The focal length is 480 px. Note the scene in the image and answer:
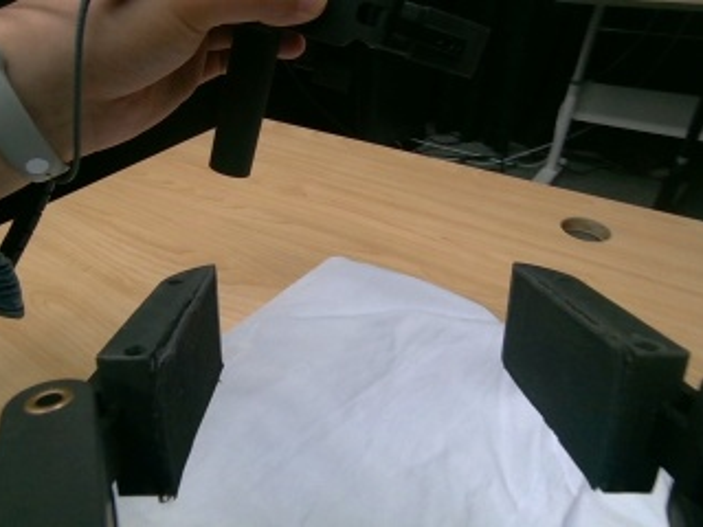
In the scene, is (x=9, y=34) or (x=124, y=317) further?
(x=124, y=317)

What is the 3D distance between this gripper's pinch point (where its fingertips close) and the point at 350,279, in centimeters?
31.9

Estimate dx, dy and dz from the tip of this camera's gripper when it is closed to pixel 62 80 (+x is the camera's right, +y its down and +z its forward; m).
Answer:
(-0.108, -0.077, 0.056)

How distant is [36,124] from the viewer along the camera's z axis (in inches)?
6.59

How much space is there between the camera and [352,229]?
0.52 metres

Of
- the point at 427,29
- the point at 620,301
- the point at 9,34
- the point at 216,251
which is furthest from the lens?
the point at 216,251

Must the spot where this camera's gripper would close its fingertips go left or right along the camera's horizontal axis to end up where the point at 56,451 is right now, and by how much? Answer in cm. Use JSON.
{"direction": "left", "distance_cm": 3.4}

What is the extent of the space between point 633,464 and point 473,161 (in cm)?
224.3

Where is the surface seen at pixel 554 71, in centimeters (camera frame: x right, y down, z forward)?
(86.2, -81.9, 209.0)

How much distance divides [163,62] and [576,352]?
180 mm

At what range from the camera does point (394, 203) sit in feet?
1.84

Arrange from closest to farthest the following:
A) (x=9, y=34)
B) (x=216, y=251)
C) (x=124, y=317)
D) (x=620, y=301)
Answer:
(x=9, y=34), (x=124, y=317), (x=620, y=301), (x=216, y=251)

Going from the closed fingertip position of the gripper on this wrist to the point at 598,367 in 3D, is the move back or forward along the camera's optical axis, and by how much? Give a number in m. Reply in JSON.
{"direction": "back", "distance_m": 0.037}

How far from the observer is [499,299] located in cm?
42.9

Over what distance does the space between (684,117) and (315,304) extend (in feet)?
6.24

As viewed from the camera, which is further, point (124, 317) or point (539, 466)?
point (124, 317)

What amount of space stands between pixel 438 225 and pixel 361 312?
173 millimetres

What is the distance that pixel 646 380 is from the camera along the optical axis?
0.07 metres

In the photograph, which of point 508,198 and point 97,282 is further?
point 508,198

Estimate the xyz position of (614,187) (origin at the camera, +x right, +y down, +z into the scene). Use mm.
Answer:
(1074, -311, 2031)

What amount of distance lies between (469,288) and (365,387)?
0.15 metres

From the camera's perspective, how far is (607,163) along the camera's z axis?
220.7 cm

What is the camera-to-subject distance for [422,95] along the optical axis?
2.22 m

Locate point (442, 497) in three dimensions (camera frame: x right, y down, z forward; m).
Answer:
(0.052, 0.135, 0.277)

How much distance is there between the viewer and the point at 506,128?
2237 millimetres

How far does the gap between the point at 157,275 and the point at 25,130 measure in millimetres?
292

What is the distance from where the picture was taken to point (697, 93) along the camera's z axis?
1.86 meters
